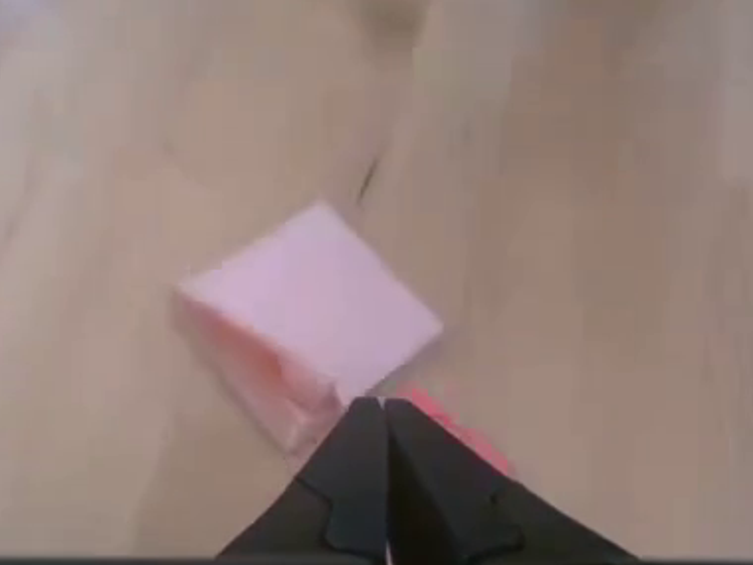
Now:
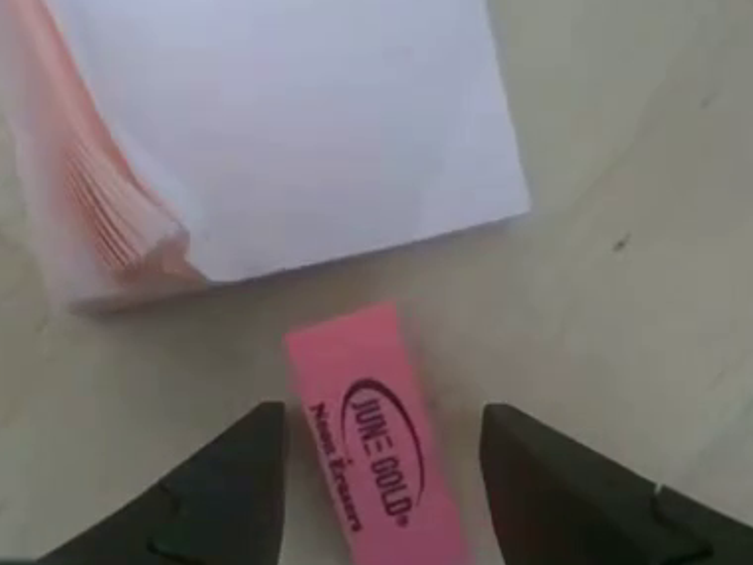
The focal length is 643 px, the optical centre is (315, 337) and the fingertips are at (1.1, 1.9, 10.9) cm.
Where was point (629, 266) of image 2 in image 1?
[496, 338]
